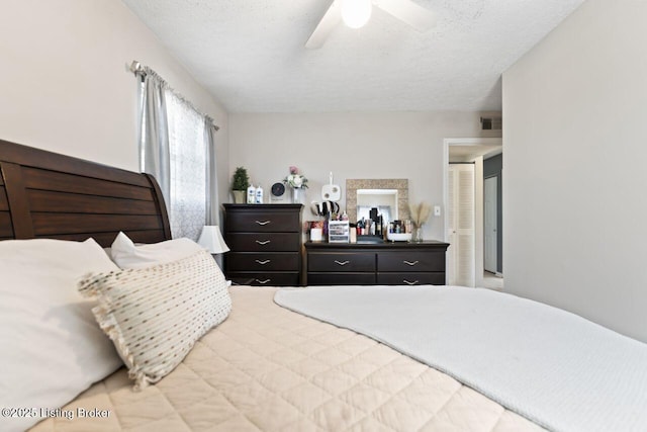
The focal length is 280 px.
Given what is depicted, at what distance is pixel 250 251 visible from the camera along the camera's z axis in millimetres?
3057

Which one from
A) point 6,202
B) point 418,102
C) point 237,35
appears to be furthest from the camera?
point 418,102

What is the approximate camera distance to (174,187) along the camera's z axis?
2287mm

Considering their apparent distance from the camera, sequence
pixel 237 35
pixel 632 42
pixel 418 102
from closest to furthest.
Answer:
pixel 632 42, pixel 237 35, pixel 418 102

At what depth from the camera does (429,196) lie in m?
3.52

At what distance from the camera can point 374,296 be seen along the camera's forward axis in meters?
1.49

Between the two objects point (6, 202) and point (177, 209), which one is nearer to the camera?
point (6, 202)

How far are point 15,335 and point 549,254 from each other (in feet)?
8.95

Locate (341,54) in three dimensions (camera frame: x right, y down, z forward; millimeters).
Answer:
(141, -1287, 2250)

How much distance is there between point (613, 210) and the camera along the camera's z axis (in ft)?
5.13

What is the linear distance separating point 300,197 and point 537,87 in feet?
8.10

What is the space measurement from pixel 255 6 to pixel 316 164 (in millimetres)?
1947

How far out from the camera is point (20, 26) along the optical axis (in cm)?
114

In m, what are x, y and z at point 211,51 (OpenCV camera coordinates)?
(-0.87, -1.29, 2.21)

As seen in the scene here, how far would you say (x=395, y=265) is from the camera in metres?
2.99

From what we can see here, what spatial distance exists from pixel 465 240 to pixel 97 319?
15.6ft

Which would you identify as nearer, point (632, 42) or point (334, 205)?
point (632, 42)

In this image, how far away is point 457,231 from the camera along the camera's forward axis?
454 centimetres

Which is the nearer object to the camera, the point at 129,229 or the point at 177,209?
the point at 129,229

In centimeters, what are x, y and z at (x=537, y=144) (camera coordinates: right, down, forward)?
(164, -55, 217)

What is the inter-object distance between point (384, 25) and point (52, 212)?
6.97 ft

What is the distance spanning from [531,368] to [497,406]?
0.74ft

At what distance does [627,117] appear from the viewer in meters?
1.48
